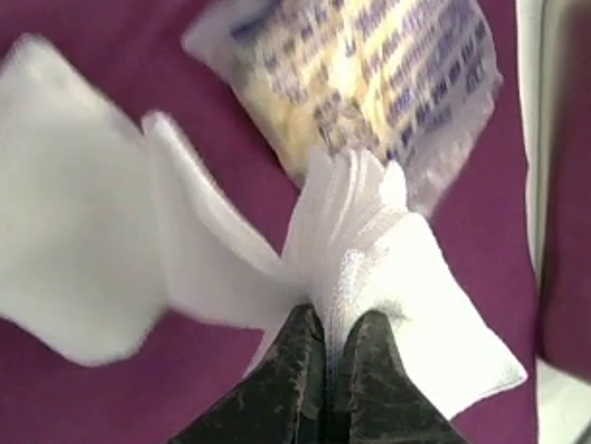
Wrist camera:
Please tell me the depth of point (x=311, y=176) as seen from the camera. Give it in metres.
I'd say 0.139 m.
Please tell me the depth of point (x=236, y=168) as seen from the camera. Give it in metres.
I'd say 0.222 m.
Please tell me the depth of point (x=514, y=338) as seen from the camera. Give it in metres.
I'd say 0.374 m.
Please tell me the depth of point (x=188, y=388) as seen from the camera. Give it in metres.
I'd say 0.232 m.
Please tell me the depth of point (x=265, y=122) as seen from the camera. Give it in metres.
I'd say 0.214 m.
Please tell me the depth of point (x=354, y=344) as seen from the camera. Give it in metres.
I'd say 0.121 m.
